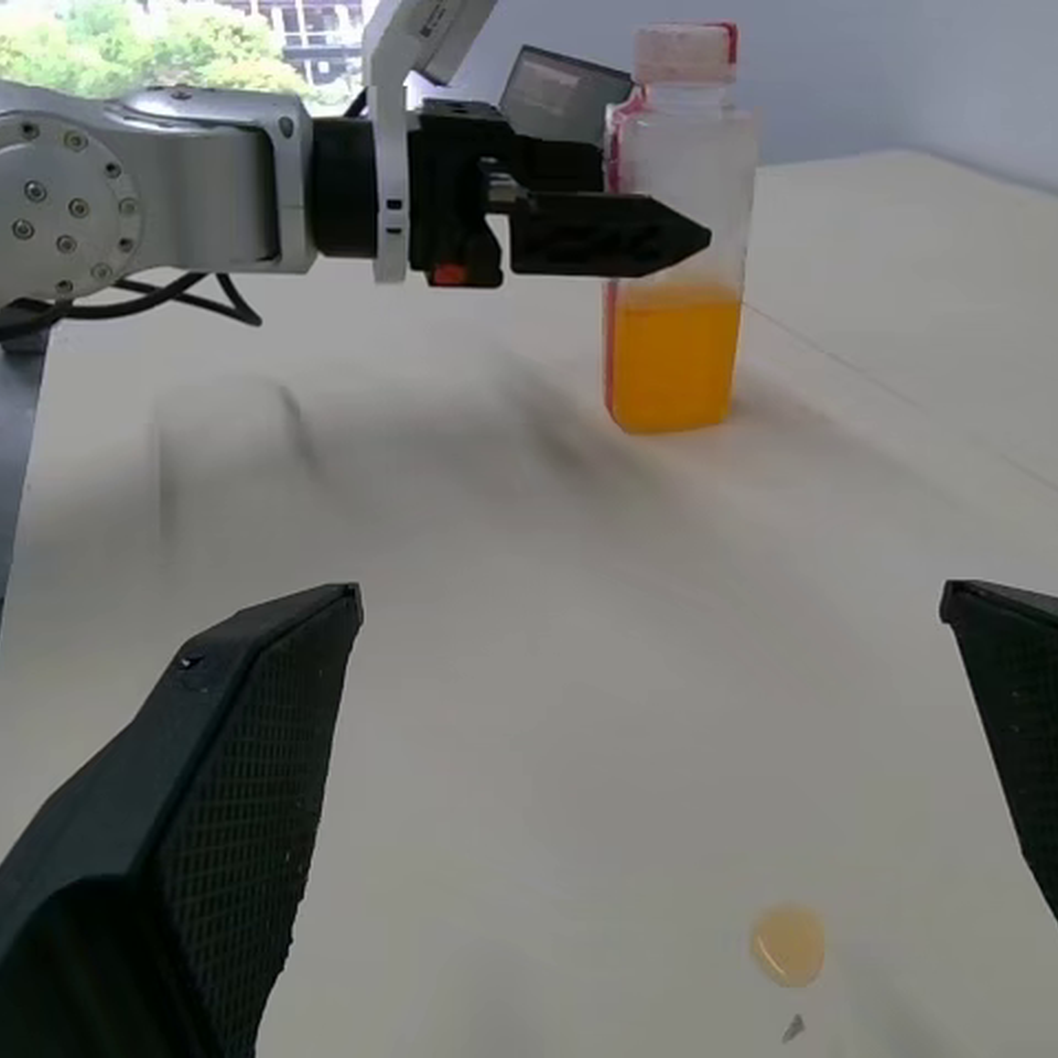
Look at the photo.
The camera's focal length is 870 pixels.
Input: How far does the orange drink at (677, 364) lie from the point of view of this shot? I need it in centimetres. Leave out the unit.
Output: 37.8
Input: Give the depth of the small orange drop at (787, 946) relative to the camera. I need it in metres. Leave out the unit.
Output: 0.196
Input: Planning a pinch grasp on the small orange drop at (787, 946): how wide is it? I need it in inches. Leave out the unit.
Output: 0.7
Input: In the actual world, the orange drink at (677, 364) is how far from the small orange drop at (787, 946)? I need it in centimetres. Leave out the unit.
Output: 24.7
